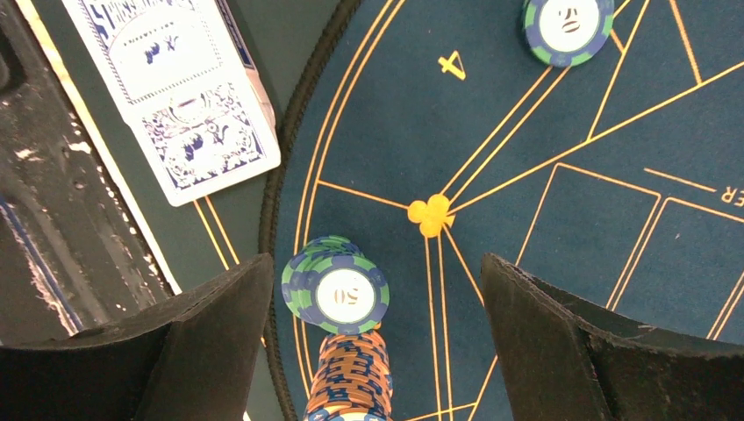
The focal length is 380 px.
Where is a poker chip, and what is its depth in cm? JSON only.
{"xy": [567, 24], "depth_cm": 17.2}
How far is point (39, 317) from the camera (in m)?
0.226
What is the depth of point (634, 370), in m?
0.061
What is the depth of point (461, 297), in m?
0.217
